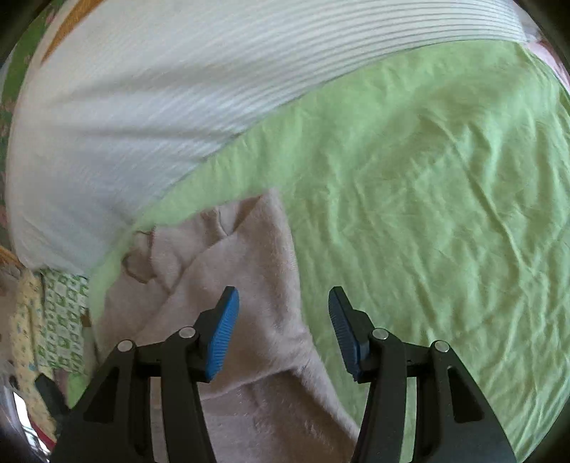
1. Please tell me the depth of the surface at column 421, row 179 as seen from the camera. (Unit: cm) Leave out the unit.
15.2
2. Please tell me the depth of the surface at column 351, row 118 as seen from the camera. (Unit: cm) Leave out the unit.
19.8
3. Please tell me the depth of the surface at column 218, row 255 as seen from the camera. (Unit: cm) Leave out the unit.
20.9
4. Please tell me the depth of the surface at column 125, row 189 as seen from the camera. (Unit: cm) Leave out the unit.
24.3
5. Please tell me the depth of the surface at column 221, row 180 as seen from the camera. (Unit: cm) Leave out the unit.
23.9
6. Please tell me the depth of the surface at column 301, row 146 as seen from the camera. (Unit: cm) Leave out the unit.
22.0
